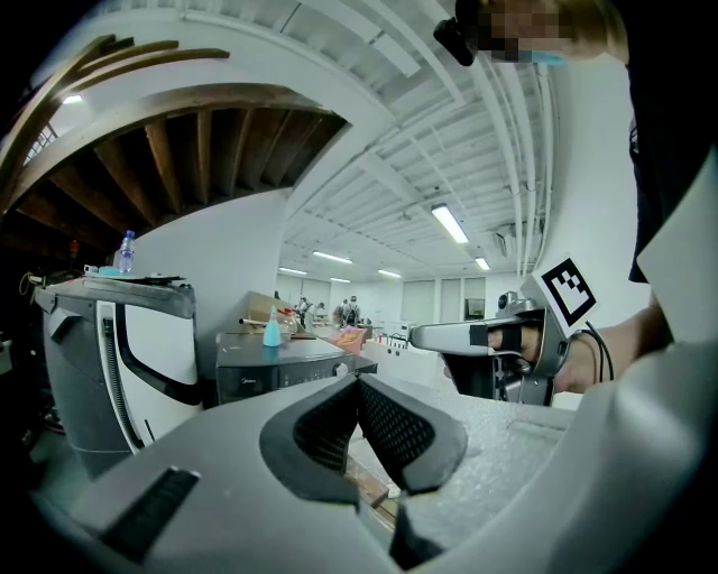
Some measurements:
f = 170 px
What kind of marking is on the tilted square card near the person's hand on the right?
A black-and-white square marker pattern
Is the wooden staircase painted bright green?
No, it's brown.
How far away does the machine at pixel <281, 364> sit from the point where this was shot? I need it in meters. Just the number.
0.56
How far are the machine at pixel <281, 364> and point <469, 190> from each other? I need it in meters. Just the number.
2.70
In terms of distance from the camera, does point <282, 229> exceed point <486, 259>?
No.
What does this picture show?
A fisheye view from a gripper in a white room with a wooden staircase at the upper left, appliance-like units below it, a person holding a device with a marker on the right, and people in the background.
